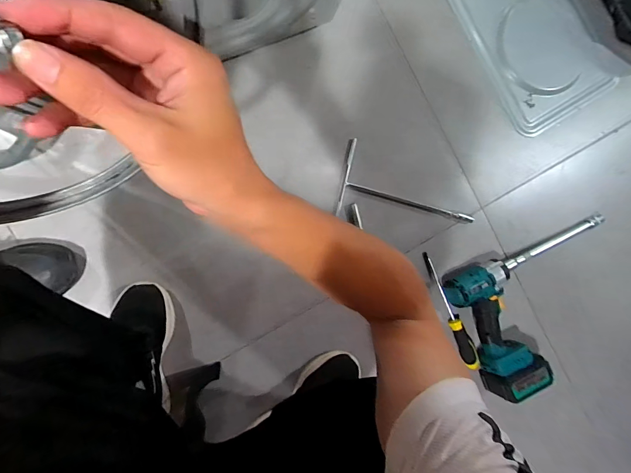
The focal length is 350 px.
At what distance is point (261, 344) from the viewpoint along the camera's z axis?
667 mm

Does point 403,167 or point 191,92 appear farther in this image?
point 403,167

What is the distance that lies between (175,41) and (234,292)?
55.5 cm

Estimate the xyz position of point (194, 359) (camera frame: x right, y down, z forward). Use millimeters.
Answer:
(-221, 223, 643)

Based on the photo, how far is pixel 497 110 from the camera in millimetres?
767

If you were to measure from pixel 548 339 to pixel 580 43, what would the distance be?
0.641 metres

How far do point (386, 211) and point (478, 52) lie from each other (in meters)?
0.409

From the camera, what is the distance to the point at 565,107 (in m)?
0.768

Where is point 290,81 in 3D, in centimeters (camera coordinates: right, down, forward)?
(-4.8, -29.5, 67.4)

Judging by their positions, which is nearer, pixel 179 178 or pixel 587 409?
pixel 179 178

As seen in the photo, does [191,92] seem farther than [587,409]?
No

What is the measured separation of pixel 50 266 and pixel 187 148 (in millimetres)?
555

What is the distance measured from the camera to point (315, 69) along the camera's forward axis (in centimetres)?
70.0

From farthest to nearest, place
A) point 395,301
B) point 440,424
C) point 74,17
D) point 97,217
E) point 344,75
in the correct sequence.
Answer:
point 344,75 → point 97,217 → point 395,301 → point 440,424 → point 74,17

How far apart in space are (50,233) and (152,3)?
439 mm

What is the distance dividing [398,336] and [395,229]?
15.85 inches

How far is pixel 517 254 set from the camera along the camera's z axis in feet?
2.309

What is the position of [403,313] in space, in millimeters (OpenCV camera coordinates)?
(76, 67, 309)

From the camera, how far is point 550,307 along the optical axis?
2.313ft

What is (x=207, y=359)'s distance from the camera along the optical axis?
644mm

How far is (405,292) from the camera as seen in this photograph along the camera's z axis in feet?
1.015

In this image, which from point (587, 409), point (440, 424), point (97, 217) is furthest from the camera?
point (587, 409)

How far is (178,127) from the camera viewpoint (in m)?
0.169
